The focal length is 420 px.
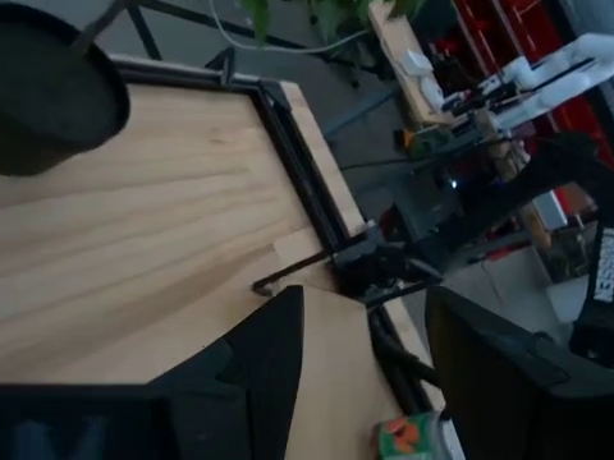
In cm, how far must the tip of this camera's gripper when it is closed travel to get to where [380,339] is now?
61.6

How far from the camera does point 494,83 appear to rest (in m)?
2.28

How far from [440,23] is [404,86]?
174.5cm

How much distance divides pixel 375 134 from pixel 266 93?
287.1 cm

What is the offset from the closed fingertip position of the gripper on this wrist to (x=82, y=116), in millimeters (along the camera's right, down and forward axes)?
(-201, -114, 243)

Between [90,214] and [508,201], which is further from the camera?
[508,201]

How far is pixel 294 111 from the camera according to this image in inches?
31.33

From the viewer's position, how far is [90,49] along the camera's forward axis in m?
0.37

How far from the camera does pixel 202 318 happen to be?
46.8cm

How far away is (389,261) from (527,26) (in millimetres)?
3968

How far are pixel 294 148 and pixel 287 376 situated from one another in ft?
2.25

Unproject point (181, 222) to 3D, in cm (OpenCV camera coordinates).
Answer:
(-14.8, -0.8, 49.7)

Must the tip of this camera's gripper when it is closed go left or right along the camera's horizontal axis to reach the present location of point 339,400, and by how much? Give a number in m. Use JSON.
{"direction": "right", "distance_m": 0.026}

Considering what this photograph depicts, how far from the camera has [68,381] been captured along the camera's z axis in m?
0.34

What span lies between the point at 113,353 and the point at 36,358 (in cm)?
6.1

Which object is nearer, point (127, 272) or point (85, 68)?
point (85, 68)

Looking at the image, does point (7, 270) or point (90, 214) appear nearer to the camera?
point (7, 270)

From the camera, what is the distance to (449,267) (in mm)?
616

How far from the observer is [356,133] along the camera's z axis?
10.375 feet

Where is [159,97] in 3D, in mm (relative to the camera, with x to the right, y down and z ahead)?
(-191, -172, 548)

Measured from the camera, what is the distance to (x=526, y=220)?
7.003 feet

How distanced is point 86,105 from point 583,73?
7.630ft

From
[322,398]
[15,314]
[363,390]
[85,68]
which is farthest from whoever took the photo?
[363,390]

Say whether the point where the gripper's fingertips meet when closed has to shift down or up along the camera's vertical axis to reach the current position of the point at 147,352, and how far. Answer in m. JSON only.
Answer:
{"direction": "down", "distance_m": 0.097}

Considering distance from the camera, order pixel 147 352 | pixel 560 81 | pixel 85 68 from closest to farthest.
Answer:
pixel 85 68 → pixel 147 352 → pixel 560 81

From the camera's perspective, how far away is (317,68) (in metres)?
3.18

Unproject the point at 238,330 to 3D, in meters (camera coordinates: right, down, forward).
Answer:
(-0.013, 0.019, 0.078)
